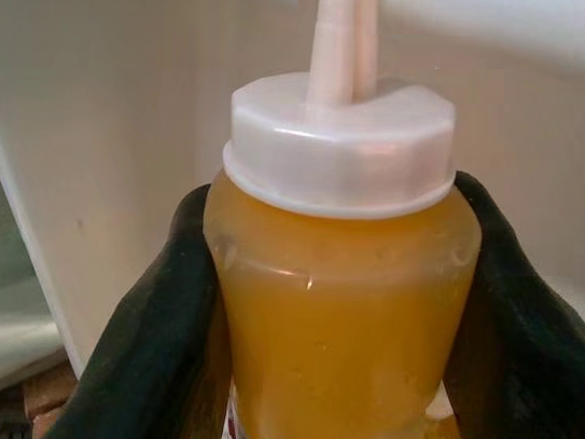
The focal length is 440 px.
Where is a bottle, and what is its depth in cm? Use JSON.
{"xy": [342, 233], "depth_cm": 5.9}
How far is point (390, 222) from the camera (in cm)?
6.0
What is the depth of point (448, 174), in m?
0.066
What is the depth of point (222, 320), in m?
0.064
